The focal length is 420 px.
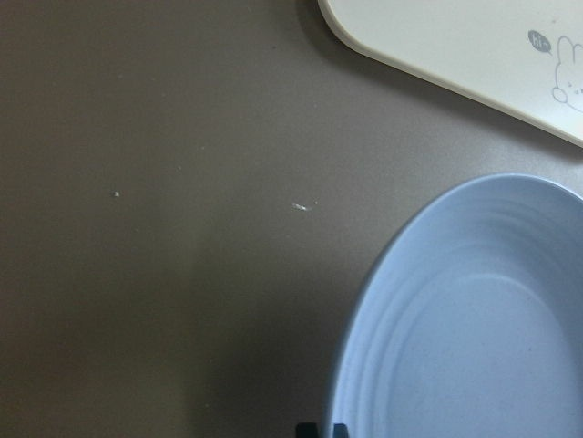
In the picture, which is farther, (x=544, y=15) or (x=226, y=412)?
(x=544, y=15)

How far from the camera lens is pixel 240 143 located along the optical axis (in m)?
0.21

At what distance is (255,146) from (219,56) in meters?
0.05

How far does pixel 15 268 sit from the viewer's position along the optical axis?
0.526 feet

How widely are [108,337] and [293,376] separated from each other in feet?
0.29

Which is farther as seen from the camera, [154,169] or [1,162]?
[154,169]

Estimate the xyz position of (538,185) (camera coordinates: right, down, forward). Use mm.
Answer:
(110, -16, 189)

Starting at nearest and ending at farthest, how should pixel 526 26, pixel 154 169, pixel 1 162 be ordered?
pixel 1 162, pixel 154 169, pixel 526 26

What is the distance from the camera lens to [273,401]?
0.656 ft

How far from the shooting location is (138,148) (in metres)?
0.19

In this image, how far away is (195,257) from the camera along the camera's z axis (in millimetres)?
192

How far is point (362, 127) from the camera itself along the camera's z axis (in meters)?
0.24

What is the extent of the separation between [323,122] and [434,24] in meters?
0.12

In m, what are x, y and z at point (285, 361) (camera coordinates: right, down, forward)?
(-0.003, 0.068, 0.205)

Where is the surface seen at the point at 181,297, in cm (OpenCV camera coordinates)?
(-4.9, 3.3, 18.7)

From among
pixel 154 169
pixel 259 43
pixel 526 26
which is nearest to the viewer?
pixel 154 169

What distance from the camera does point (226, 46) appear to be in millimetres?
212

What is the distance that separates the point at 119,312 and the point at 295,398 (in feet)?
0.30

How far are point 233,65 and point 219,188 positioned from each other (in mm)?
64

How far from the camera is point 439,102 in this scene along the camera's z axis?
10.89 inches

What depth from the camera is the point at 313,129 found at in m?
0.23

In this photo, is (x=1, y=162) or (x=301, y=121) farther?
(x=301, y=121)

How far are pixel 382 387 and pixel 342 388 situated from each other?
0.02 meters
